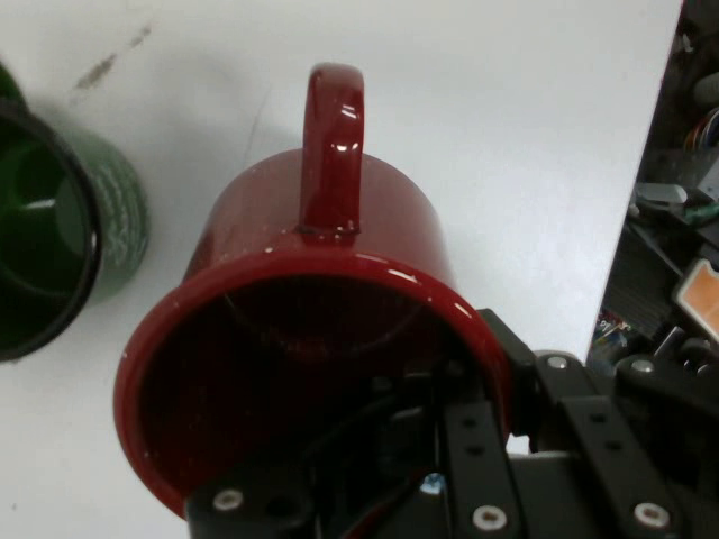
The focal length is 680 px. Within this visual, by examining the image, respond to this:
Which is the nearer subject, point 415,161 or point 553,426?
point 553,426

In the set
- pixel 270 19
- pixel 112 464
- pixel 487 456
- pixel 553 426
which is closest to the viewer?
pixel 487 456

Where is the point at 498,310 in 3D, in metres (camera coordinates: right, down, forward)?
(0.063, 0.019, 0.311)

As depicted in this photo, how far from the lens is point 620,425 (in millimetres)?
117

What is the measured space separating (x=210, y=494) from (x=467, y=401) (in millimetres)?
52

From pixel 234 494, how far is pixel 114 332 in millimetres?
217

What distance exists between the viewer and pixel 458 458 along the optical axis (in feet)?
0.360

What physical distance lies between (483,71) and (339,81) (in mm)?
171

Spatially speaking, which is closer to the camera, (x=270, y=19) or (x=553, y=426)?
(x=553, y=426)

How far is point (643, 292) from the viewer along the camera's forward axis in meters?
0.717

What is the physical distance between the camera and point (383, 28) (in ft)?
0.954

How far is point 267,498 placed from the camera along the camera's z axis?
11.0cm

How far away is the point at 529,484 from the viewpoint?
0.110 m

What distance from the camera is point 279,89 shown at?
29.3 centimetres

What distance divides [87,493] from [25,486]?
2.9 centimetres

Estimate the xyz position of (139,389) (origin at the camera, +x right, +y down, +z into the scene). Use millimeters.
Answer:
(-48, 26, 149)

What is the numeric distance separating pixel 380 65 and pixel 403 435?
0.192 metres

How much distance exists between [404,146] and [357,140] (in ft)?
0.534

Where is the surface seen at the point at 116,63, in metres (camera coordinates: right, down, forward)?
(-0.103, -0.087, 0.291)

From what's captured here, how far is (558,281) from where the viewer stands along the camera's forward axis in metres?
0.309

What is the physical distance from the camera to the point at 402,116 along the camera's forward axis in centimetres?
29.7

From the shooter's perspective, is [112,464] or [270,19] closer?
[270,19]

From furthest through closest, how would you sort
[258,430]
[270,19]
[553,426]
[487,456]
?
[270,19]
[258,430]
[553,426]
[487,456]
